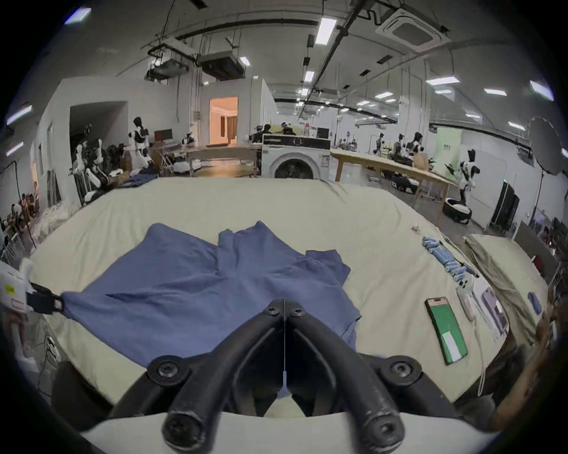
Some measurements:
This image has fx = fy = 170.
How far into the scene is point (192, 267), counting from the camera?
[A] 0.16 meters [B] 0.04 meters [C] 0.08 meters [D] 0.32 meters
=> [D] 0.32 meters
Could you estimate how far point (164, 103) is from the camera?
[A] 3.64 meters [B] 5.78 meters
=> [A] 3.64 meters
Which is farther out, point (419, 172) or point (204, 250)?
[A] point (204, 250) [B] point (419, 172)
=> [B] point (419, 172)
How far from the camera would you say point (241, 299) is?
[A] 0.52 meters [B] 0.27 meters
=> [B] 0.27 meters
Not the pixel distance, the real one: how far is point (140, 170) from point (204, 250)?
[A] 3.86 meters [B] 1.20 meters [C] 2.16 meters
=> [A] 3.86 meters
From the camera, how far is point (140, 170)?
[A] 0.56 meters [B] 0.26 meters [C] 2.60 meters [D] 1.21 meters
=> [C] 2.60 meters
